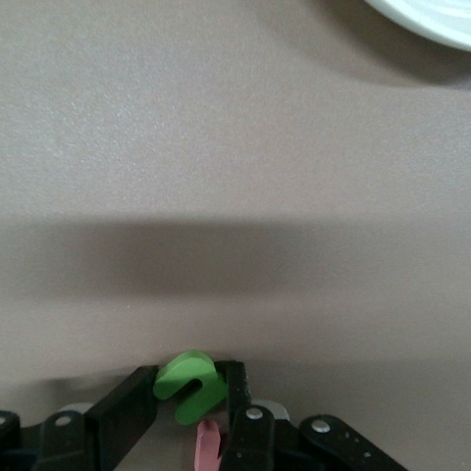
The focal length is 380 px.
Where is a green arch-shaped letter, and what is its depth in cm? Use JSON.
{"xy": [205, 390], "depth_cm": 14.5}
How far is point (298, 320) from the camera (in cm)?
15.7
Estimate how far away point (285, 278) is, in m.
0.154
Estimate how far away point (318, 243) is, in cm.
15.4
